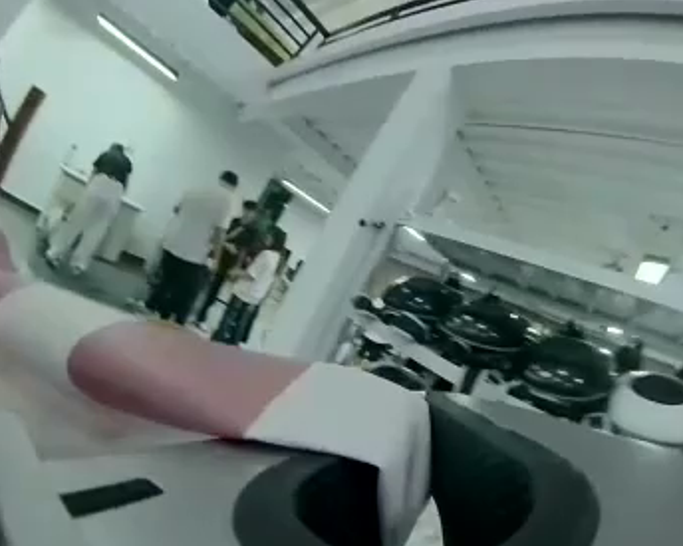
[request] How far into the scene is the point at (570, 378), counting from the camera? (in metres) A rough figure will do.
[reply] 0.64 metres.
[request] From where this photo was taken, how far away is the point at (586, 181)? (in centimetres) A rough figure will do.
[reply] 161 centimetres.
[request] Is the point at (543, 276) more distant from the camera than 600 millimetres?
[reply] Yes.
